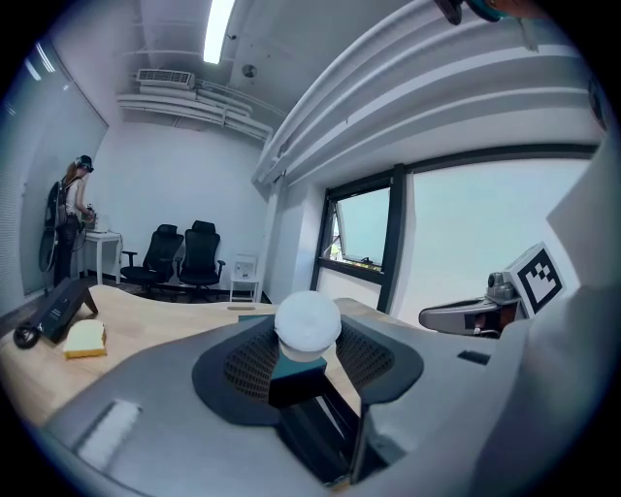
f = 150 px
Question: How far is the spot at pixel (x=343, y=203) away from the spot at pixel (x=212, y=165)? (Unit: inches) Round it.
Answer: ~84in

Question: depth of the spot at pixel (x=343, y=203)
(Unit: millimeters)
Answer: ~1737mm

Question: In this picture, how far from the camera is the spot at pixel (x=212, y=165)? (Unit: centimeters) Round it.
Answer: ~192cm

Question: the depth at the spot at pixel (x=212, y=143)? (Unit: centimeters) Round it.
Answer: ~186cm

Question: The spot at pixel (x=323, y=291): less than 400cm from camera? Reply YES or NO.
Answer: YES

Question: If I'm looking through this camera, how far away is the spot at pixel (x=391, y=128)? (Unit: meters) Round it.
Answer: ~0.80m

